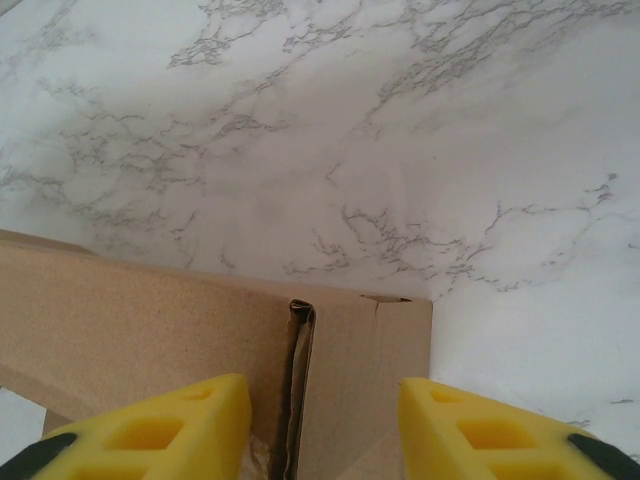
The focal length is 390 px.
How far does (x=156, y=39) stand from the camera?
35.0 centimetres

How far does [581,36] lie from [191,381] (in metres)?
0.249

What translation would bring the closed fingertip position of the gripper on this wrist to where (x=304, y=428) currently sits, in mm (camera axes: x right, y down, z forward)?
(-4, 9, 2)

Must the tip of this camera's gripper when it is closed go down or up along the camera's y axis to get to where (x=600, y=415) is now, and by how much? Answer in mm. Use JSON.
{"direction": "down", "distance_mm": 48}

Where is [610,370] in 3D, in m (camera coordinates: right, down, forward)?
(0.141, 0.062, 0.189)

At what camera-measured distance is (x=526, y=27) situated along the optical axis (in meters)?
0.219

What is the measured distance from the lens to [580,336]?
19.6 centimetres

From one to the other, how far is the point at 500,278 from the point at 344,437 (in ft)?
0.460

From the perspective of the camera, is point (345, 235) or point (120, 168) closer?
point (345, 235)

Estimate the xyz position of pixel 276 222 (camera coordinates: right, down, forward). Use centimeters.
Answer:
(-3.1, -1.5, 27.9)

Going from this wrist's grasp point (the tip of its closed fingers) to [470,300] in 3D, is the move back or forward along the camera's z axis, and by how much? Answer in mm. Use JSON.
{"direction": "forward", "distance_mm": 126}

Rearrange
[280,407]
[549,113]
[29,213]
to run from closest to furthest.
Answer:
[280,407], [549,113], [29,213]

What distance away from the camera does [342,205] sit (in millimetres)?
258

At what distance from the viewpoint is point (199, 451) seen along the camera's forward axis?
0.062 meters

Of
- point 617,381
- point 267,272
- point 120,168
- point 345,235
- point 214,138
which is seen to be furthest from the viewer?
point 120,168

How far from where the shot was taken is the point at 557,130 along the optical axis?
0.208 metres

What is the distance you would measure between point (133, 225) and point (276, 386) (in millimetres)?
296

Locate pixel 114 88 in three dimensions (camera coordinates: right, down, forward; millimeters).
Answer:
(-194, -146, 369)

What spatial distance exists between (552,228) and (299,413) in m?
0.176

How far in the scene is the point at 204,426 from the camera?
66 millimetres

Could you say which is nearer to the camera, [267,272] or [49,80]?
[267,272]

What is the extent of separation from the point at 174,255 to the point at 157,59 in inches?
6.98

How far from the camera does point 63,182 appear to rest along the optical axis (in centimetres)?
39.1

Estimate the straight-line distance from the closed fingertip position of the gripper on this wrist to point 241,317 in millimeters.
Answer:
28

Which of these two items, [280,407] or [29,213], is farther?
[29,213]

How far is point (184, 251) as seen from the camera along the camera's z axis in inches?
12.34

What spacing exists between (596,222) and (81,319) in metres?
0.234
